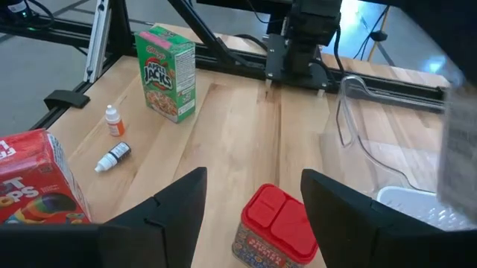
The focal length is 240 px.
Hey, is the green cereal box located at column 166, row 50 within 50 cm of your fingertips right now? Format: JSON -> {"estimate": true}
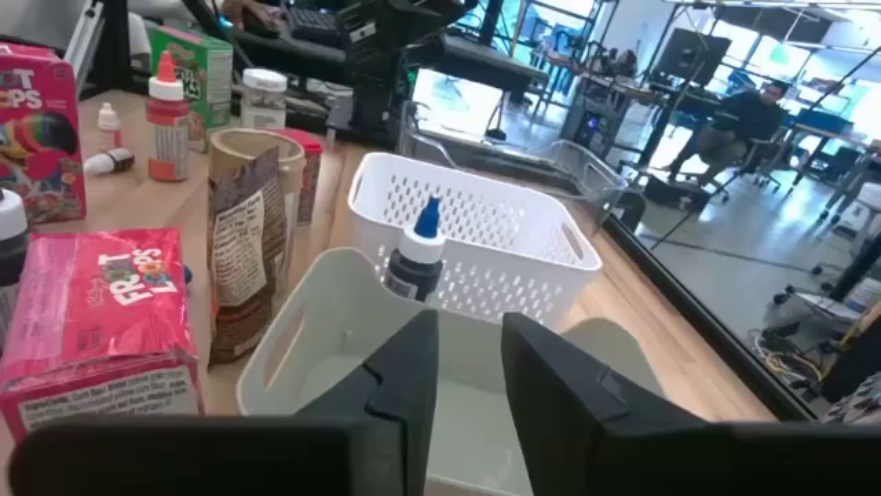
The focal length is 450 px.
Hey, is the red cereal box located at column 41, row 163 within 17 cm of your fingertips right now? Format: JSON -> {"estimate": false}
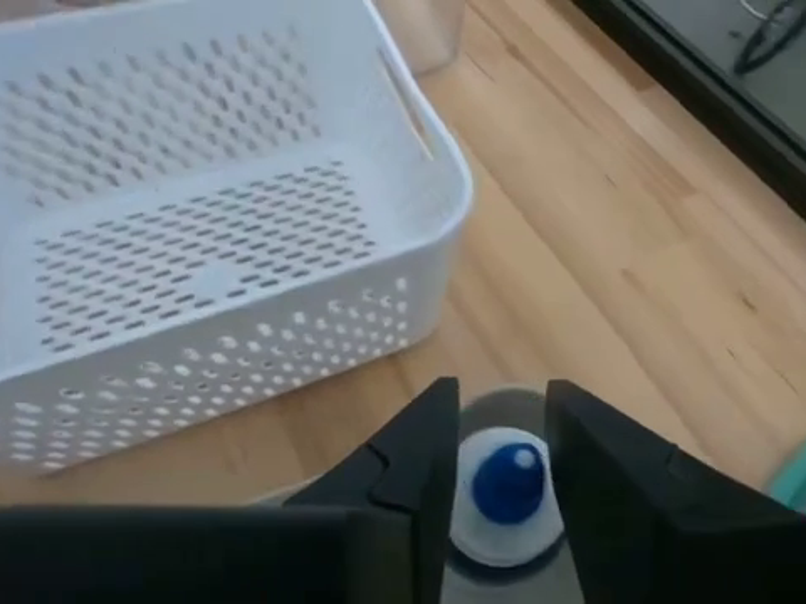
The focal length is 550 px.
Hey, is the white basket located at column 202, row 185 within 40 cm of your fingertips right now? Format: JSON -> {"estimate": true}
